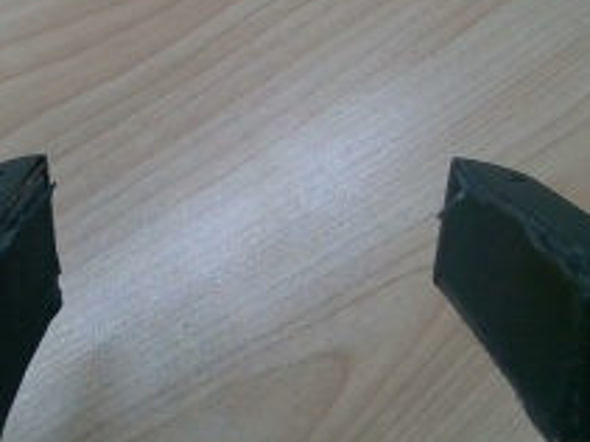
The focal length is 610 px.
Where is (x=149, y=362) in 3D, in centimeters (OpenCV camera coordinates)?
(-3.4, 3.3, 13.9)

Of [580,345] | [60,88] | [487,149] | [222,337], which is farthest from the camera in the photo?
[487,149]

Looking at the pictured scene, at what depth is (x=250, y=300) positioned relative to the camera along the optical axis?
15.1 cm

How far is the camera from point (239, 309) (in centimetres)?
14.9

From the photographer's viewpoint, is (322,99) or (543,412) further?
(322,99)

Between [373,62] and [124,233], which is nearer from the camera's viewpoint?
[124,233]

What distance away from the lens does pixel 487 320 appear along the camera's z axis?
10.1 centimetres

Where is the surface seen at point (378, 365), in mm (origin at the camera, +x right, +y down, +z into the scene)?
(19, 34, 151)

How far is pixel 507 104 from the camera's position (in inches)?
7.73

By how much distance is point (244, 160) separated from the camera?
0.168 m

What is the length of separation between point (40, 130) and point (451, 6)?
0.141 m

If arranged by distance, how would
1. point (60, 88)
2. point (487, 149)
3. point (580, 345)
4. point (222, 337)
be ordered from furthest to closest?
point (487, 149)
point (60, 88)
point (222, 337)
point (580, 345)

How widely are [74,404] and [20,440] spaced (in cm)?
1.3

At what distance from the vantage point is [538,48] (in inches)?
8.26

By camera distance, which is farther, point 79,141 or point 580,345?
point 79,141

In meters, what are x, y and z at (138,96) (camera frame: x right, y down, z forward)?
(-0.045, -0.036, 0.170)

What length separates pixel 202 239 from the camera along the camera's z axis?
15.5 cm

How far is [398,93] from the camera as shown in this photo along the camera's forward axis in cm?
19.0

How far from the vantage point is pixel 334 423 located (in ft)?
0.466

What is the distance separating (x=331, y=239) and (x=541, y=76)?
0.095 m

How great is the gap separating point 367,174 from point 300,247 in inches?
1.22

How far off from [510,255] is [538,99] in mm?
123

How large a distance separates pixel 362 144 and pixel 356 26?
4.6 centimetres
